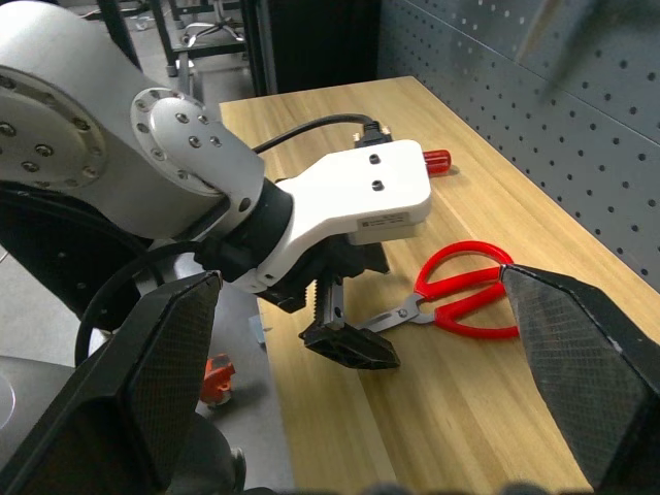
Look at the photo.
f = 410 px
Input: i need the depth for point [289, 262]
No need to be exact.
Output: Around 0.20 m
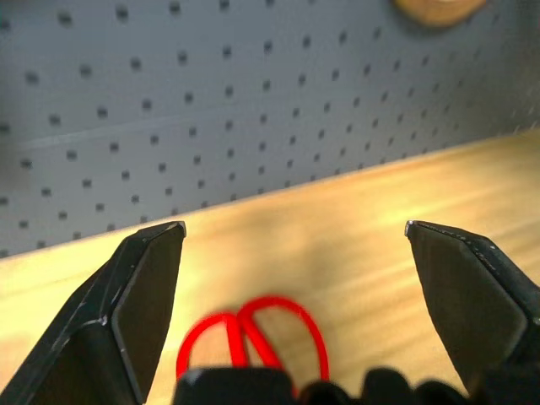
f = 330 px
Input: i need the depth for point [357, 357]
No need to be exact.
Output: Around 0.21 m
